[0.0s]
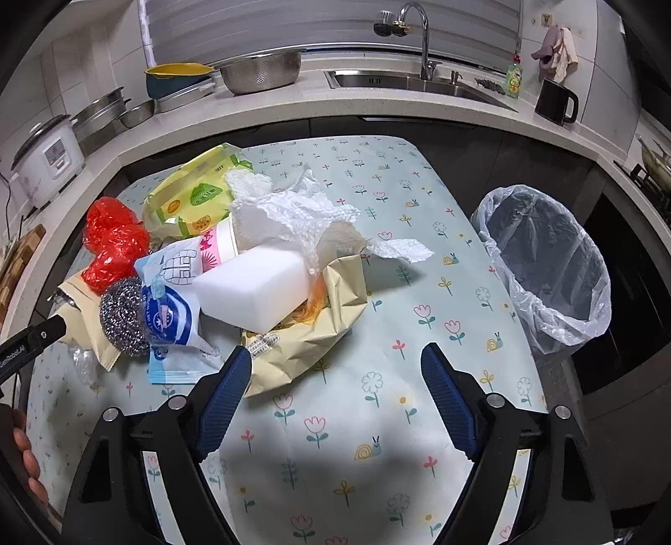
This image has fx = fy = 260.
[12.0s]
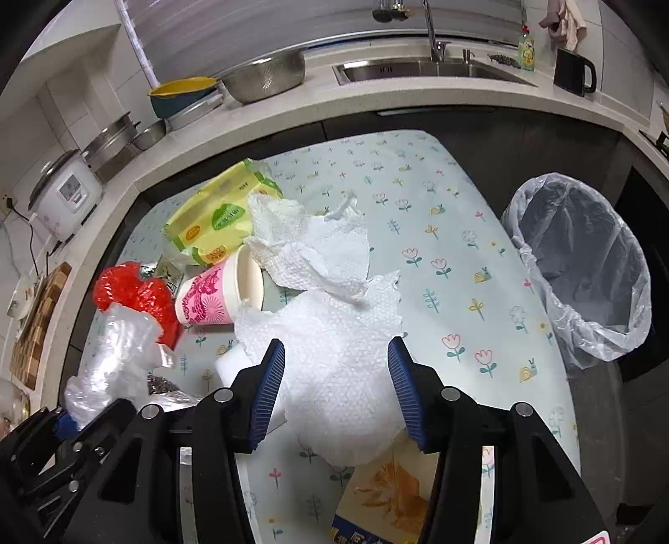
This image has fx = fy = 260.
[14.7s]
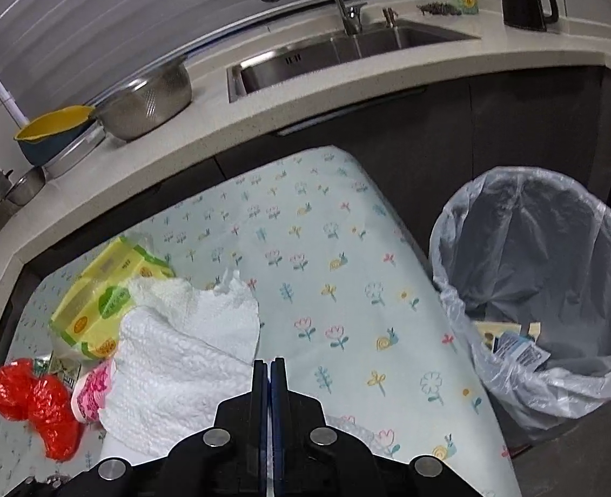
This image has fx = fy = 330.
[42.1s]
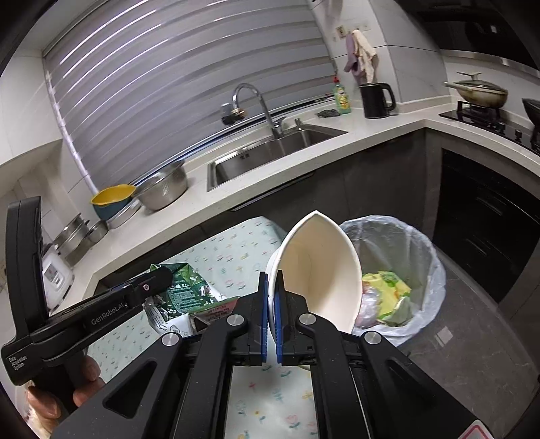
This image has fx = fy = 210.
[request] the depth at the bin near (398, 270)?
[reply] Roughly 16.4 in
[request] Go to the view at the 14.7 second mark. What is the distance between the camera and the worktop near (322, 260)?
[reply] Roughly 12.9 in
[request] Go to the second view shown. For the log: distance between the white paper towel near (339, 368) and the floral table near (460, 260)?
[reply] Roughly 6.1 in
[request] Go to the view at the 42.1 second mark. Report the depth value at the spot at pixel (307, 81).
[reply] Roughly 39.9 in
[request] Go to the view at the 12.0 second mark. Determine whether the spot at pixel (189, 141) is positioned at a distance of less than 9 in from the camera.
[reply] Nope
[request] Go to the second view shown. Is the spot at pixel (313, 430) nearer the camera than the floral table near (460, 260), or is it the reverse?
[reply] The spot at pixel (313, 430)
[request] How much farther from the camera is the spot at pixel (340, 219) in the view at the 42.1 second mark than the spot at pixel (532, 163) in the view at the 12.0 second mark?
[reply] 10.4 in
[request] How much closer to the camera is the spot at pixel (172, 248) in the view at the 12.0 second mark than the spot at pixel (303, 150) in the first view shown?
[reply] 6.4 in
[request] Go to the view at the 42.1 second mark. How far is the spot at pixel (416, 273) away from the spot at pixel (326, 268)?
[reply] Roughly 13.3 in
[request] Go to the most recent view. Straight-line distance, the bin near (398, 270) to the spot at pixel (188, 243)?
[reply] Roughly 24.0 in
